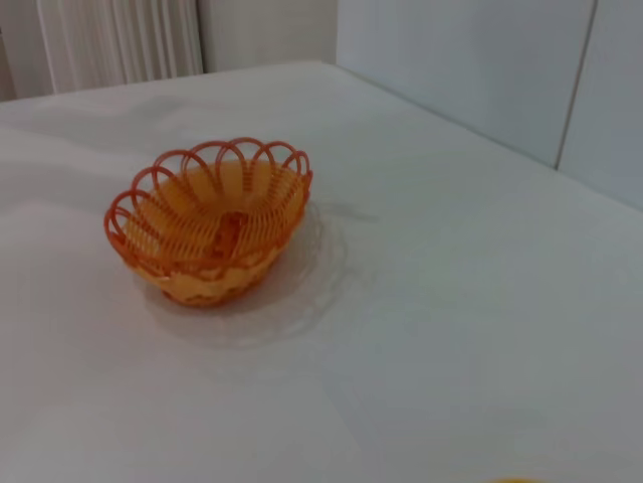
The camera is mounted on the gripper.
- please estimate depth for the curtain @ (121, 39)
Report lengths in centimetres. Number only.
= 181.0
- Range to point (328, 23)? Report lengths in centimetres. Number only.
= 121.5
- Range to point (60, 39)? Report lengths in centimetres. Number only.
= 167.6
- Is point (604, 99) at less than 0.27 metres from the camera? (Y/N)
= N
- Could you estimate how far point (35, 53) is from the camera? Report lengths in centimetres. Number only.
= 167.4
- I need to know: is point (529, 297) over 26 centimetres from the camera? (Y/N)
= Y
